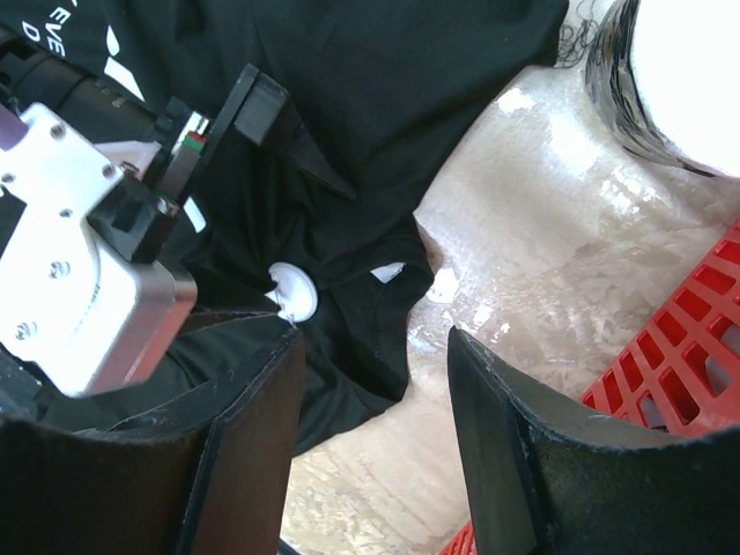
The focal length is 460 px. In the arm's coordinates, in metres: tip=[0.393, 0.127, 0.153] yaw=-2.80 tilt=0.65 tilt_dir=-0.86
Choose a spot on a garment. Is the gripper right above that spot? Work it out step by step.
Garment: pixel (389, 80)
Spot straight below the gripper: (437, 252)
Offset right in the image ≈ -0.025 m
Offset up in the image ≈ 0.096 m
Image right, in the arm's axes = (cos(yaw), sin(yaw)) = (cos(-2.80), sin(-2.80)) = (-0.942, -0.335)
Image up, in the arm's axes = (-sin(yaw), cos(yaw)) = (0.335, -0.942)
Move = offset right × image right + offset up × image up = -0.025 × (-0.942, -0.335) + 0.096 × (0.335, -0.942) = (0.056, -0.082) m
Target = tip + move = (0.393, 0.127) + (0.056, -0.082) = (0.449, 0.045) m
Length of the move = √(0.056² + (-0.082)²) = 0.099 m
Lined up (within 0.02 m)? 0.099 ≥ 0.02, so no
